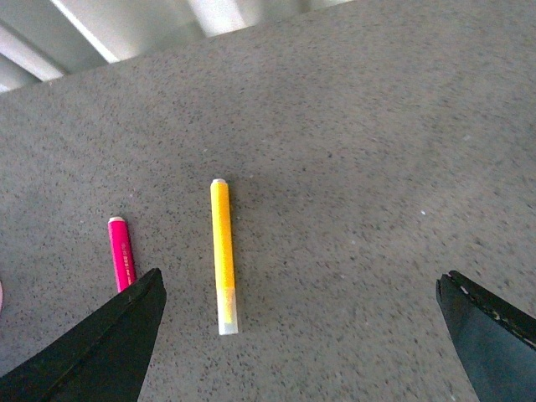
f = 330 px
Q: how much sideways and how much vertical for the gripper to target the yellow marker near (228, 322)
I need it in mm. Answer in a sentence.
A: The move is 41 mm to the left and 147 mm down.
Q: Is the pink pen near (121, 253) less than 110 mm from the gripper's fingertips? Answer yes or no.
A: No.
